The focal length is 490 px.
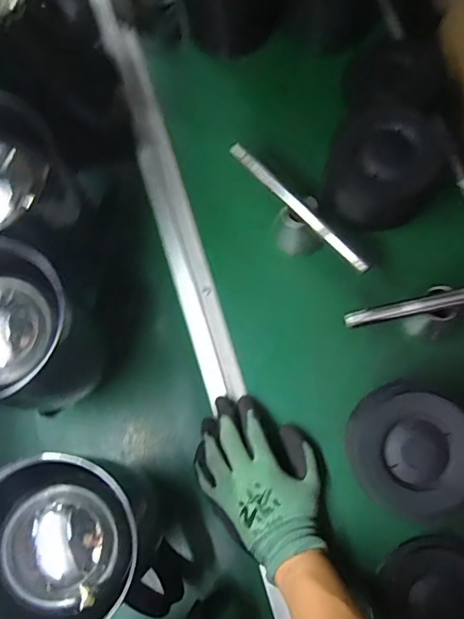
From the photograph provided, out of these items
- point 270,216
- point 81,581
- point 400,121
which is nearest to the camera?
point 81,581

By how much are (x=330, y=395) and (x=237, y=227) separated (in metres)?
0.227

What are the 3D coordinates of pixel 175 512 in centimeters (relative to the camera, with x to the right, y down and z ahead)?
(-6.2, 22.8, 54.1)

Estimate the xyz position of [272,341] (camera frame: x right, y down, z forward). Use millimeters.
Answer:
(49, 39, 574)

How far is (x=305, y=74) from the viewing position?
25.10 inches

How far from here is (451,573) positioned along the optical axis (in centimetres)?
45.7

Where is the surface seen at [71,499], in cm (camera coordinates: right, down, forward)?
(-12.5, 15.0, 39.0)

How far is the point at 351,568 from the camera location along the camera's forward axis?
472mm

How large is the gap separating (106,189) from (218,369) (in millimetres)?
233

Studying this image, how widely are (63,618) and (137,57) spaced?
636mm

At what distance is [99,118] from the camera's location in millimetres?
610

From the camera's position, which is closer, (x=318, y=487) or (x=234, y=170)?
(x=318, y=487)

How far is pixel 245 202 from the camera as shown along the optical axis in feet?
1.957

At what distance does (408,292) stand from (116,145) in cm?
38.7

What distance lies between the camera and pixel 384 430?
443 mm

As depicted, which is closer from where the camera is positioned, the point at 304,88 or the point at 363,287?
the point at 363,287

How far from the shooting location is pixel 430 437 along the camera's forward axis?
436 mm

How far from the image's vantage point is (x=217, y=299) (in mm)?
581

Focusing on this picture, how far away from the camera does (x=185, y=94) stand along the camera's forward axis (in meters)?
0.646

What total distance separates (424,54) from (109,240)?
449mm

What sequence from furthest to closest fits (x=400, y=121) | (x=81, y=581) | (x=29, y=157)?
(x=400, y=121) → (x=29, y=157) → (x=81, y=581)

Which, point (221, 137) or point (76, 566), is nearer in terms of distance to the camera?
point (76, 566)

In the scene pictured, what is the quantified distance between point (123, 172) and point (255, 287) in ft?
0.669
